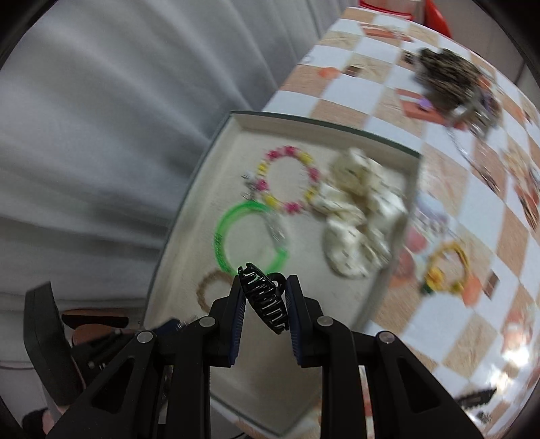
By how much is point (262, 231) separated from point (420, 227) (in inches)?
6.21

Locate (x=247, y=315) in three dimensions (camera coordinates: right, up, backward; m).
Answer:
(-0.017, -0.086, -0.198)

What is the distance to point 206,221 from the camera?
240 mm

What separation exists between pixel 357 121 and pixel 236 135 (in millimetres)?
149

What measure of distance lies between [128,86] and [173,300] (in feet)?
1.220

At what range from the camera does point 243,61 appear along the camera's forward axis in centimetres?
37.9

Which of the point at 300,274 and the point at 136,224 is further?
the point at 136,224

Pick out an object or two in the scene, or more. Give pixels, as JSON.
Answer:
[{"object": "yellow bracelet", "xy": [449, 267]}, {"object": "checkered table", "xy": [473, 287]}]

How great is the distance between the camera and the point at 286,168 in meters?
0.210

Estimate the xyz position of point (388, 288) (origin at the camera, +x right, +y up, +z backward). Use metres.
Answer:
(0.112, -0.052, -0.159)

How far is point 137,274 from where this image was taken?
57.0cm

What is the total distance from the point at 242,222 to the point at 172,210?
1.110 feet

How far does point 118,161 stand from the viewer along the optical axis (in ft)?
1.143

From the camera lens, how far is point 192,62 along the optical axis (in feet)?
0.988

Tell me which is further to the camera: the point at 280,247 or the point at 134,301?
the point at 134,301

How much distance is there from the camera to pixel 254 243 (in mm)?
208

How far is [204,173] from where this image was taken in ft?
0.749

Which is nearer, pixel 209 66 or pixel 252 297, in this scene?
pixel 252 297
